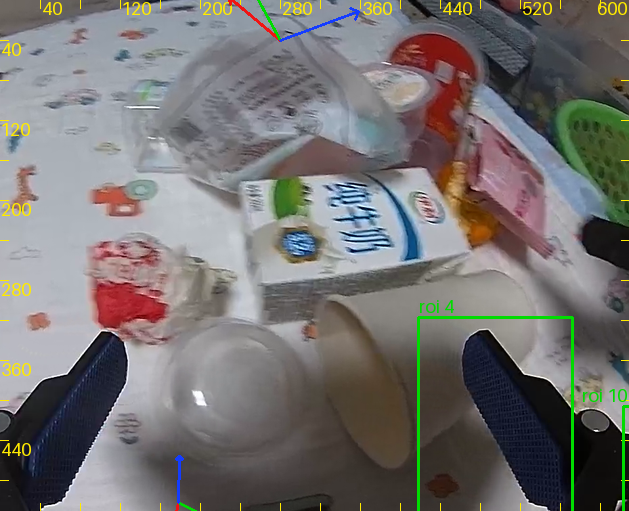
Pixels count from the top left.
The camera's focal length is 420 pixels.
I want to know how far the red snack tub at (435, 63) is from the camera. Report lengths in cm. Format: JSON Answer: {"estimate_cm": 26.8}
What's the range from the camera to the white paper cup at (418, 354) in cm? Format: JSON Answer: {"estimate_cm": 14.2}
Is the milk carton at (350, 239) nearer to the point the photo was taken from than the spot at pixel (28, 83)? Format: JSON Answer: {"estimate": true}
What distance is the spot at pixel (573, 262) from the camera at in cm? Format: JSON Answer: {"estimate_cm": 25.9}
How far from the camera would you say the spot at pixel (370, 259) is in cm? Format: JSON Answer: {"estimate_cm": 19.0}
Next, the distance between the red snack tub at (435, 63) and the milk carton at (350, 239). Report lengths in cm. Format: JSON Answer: {"estimate_cm": 16.4}
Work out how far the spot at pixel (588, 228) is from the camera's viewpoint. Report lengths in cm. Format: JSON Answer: {"estimate_cm": 16.2}
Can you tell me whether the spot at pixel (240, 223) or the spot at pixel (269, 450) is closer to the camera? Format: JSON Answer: {"estimate": "spot at pixel (269, 450)"}
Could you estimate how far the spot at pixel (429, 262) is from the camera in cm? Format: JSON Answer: {"estimate_cm": 19.6}
